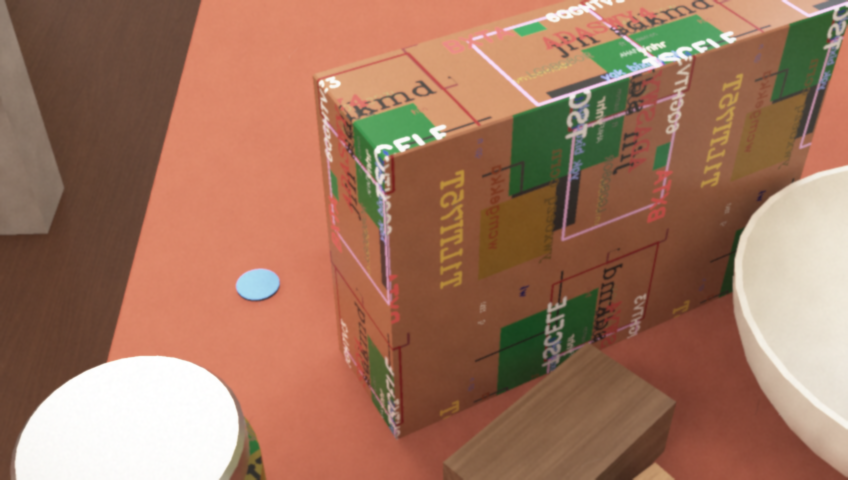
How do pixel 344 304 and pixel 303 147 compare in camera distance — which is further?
pixel 303 147

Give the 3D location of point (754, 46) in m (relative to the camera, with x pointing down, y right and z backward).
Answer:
(-0.079, 0.135, -0.414)

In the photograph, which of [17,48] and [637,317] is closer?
[637,317]

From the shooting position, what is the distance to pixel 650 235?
1.506ft

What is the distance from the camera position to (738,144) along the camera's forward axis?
0.45 meters

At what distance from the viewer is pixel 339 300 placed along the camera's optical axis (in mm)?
468

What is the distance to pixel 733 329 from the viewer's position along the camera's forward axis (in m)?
0.51

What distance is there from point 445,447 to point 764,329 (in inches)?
6.23

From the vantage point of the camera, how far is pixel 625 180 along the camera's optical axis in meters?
0.43

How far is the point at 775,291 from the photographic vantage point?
0.49 m

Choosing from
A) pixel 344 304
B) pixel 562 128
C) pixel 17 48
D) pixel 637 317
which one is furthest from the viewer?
pixel 17 48

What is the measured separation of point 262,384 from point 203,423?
0.550 feet

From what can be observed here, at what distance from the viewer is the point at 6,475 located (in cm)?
154.6

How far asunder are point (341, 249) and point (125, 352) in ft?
0.45

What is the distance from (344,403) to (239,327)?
74mm

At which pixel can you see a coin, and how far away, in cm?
(258, 285), 53.2 cm

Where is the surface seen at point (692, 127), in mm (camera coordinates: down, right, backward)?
(-47, 113, -426)

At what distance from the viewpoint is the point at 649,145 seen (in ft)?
1.38
